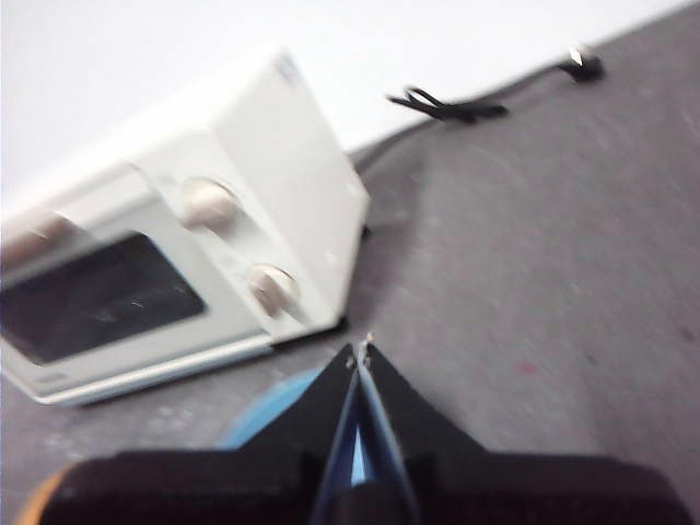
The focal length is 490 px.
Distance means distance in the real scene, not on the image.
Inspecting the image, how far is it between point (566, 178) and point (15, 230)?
453mm

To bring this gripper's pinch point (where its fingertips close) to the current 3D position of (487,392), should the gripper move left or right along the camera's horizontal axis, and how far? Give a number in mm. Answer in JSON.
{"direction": "right", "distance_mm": 80}

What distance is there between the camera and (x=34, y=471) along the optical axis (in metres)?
0.467

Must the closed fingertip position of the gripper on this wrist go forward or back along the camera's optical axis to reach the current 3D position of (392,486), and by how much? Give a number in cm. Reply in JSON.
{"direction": "back", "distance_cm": 5.1}

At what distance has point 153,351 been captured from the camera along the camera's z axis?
17.52 inches

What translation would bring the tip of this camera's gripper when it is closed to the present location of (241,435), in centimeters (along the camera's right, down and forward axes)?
(-7.2, 8.2, 17.1)

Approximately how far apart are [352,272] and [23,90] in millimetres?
670

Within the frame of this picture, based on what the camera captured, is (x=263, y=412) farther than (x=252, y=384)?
No

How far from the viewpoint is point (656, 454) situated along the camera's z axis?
23.5 cm

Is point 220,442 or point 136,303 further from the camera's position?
point 136,303

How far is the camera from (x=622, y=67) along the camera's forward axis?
586 mm

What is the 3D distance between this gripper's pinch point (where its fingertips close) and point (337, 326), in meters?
0.300

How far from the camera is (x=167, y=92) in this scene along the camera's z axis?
30.27 inches

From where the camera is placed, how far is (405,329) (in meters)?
0.387

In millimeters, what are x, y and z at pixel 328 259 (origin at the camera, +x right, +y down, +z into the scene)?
(-25, -1, 403)

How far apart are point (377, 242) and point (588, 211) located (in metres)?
0.205

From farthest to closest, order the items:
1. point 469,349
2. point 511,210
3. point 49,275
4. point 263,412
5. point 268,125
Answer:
point 511,210, point 49,275, point 268,125, point 469,349, point 263,412

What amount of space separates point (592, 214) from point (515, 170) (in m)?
0.130

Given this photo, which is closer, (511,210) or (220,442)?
(220,442)

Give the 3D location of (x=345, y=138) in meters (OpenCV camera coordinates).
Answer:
(-0.022, -0.195, 0.784)

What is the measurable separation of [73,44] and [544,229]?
73.0cm

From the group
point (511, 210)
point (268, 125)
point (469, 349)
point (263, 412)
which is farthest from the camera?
point (511, 210)

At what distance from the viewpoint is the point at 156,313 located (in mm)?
417

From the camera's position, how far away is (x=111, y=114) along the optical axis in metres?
0.798

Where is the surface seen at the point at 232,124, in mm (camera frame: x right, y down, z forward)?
(-85, -92, 332)

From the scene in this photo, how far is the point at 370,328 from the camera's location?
409 millimetres

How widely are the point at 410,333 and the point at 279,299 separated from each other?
104 mm
